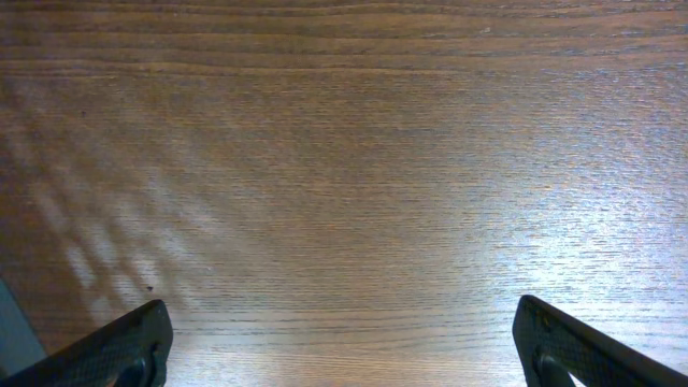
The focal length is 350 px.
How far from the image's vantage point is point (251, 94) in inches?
6.21

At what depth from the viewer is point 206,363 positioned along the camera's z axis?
23.8 cm

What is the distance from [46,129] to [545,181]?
245mm

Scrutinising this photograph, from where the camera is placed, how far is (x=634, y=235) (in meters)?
0.178

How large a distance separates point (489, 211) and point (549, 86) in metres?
0.063

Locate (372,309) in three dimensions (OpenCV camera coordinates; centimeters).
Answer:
(1.6, 6.9, 20.9)

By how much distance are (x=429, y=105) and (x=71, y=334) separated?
0.270 metres

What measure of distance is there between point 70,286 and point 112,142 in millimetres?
108

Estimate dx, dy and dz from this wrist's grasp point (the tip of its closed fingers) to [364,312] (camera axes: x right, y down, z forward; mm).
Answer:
(13, 37, 115)

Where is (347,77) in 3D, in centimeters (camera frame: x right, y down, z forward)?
(0.1, -5.1, 15.3)

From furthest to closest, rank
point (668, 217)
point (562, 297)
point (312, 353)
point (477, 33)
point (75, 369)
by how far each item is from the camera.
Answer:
point (312, 353)
point (562, 297)
point (668, 217)
point (477, 33)
point (75, 369)

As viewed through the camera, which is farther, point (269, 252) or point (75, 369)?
point (269, 252)

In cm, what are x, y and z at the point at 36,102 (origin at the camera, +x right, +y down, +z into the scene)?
(-14.7, -4.4, 16.4)

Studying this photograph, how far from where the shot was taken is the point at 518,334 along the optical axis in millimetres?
93

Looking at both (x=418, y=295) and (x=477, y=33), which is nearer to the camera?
(x=477, y=33)

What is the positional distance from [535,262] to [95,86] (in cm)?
23.8

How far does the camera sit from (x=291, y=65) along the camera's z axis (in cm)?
15.1

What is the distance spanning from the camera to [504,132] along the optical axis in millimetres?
159

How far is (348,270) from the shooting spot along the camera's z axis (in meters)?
0.197

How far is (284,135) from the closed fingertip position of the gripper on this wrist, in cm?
9.7

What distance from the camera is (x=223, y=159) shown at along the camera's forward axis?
0.172m

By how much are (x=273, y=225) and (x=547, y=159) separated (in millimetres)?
140

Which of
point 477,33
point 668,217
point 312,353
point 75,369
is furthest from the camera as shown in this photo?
point 312,353

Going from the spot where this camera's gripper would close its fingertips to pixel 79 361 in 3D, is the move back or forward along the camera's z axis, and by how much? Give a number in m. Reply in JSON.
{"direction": "back", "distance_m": 0.031}

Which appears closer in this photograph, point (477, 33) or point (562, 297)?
point (477, 33)

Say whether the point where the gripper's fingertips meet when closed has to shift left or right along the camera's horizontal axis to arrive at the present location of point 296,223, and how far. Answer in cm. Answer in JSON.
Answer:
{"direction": "left", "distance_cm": 2.5}

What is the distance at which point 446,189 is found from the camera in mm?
173
